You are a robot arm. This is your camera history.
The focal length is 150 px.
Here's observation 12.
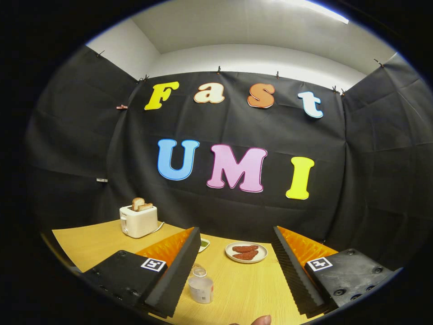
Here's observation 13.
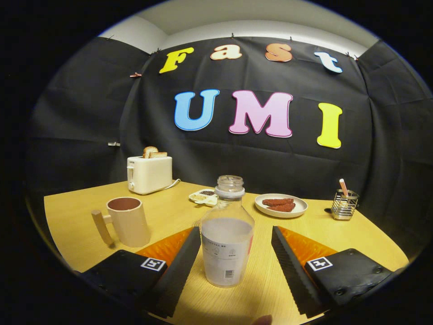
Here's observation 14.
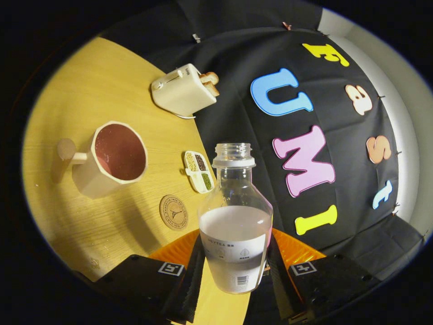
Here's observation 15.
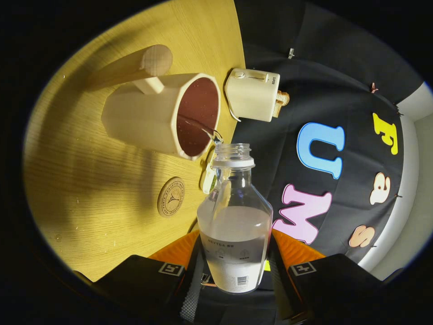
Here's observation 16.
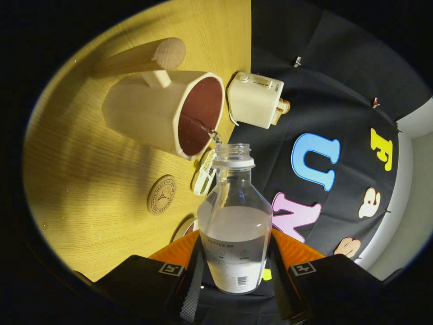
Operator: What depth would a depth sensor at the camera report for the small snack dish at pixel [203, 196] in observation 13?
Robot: The camera sees the small snack dish at pixel [203, 196] in observation 13 at a depth of 52.1 cm.
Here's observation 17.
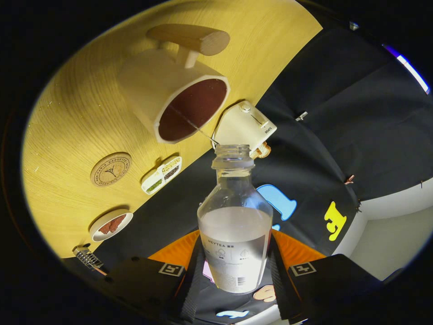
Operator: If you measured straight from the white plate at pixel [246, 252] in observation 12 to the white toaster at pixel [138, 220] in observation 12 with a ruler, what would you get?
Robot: Going straight from the white plate at pixel [246, 252] in observation 12 to the white toaster at pixel [138, 220] in observation 12 covers 54.2 cm.
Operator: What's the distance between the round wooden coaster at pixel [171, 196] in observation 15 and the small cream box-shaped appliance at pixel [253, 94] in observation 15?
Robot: The distance from the round wooden coaster at pixel [171, 196] in observation 15 to the small cream box-shaped appliance at pixel [253, 94] in observation 15 is 37.0 cm.
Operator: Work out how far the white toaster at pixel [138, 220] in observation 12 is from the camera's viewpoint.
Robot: Along the camera's viewing axis, the white toaster at pixel [138, 220] in observation 12 is 60.4 cm out.
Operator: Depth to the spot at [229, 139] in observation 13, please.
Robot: The distance between the lens and the spot at [229, 139] in observation 13 is 81.0 cm.
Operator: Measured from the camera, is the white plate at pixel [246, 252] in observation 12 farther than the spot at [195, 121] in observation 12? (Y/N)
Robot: N
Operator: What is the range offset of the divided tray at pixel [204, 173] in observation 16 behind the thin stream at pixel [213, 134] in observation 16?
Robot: Seen from the camera, the divided tray at pixel [204, 173] in observation 16 lies further off than the thin stream at pixel [213, 134] in observation 16 by about 26.5 cm.
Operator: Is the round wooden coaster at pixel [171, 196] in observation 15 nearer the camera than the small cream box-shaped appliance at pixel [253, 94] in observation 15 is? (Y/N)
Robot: Y
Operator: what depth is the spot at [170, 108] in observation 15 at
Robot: Along the camera's viewing axis, the spot at [170, 108] in observation 15 is 8.3 cm out.
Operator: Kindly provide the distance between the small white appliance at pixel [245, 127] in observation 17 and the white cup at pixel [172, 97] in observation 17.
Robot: The estimated distance from the white cup at pixel [172, 97] in observation 17 to the small white appliance at pixel [245, 127] in observation 17 is 37.3 cm.
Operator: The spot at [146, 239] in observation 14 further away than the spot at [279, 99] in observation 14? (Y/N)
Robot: N
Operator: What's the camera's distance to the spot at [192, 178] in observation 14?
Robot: The camera sees the spot at [192, 178] in observation 14 at a depth of 40.4 cm.
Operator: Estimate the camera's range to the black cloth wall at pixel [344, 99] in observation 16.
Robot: The depth at the black cloth wall at pixel [344, 99] in observation 16 is 68.0 cm.
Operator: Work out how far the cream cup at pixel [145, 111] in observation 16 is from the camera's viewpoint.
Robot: The depth of the cream cup at pixel [145, 111] in observation 16 is 9.0 cm.
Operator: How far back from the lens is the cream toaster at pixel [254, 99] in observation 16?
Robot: From the look of it, the cream toaster at pixel [254, 99] in observation 16 is 38.6 cm from the camera.
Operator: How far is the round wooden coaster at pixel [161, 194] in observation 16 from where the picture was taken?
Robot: Relative to the camera, the round wooden coaster at pixel [161, 194] in observation 16 sits at a depth of 25.0 cm.
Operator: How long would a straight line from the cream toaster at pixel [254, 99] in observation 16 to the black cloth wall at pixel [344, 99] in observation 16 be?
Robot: The distance of the cream toaster at pixel [254, 99] in observation 16 from the black cloth wall at pixel [344, 99] in observation 16 is about 91.6 cm.
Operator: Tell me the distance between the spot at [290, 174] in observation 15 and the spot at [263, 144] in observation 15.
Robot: The distance separating the spot at [290, 174] in observation 15 and the spot at [263, 144] in observation 15 is roughly 21.6 cm.
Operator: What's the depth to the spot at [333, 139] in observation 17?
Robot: From where the picture was taken, the spot at [333, 139] in observation 17 is about 91.8 cm away.
